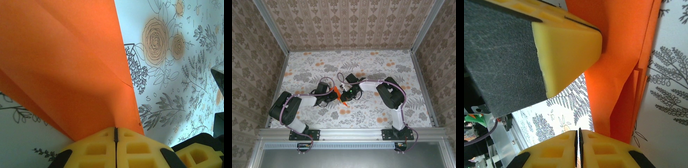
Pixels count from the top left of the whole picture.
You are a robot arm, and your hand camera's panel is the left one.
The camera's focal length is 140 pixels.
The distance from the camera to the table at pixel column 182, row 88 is 6.4 in.
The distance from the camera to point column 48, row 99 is 2.5 in.
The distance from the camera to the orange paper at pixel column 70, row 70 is 2.7 in.
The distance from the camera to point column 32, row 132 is 2.5 in.
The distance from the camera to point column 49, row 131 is 2.6 in.
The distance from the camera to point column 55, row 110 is 2.6 in.
